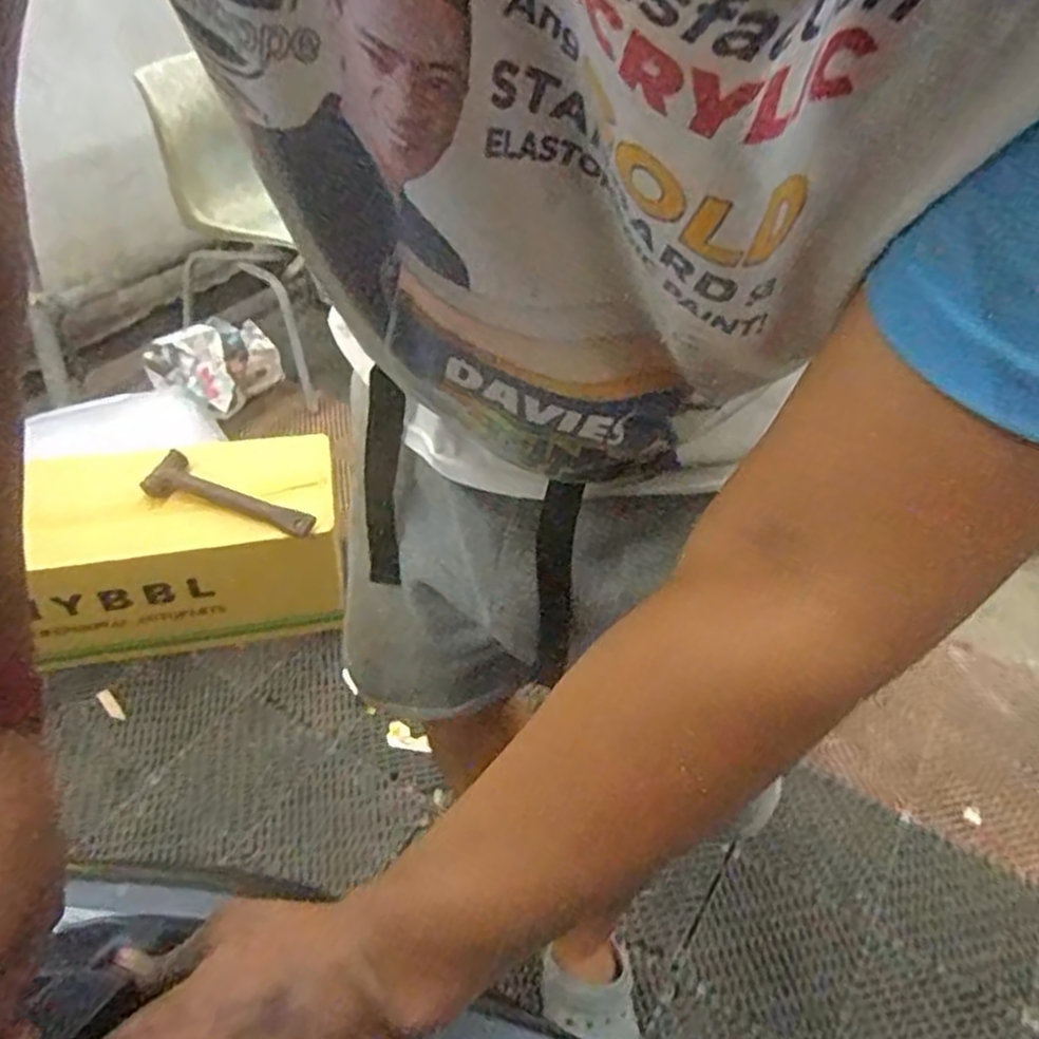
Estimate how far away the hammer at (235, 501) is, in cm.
139.7
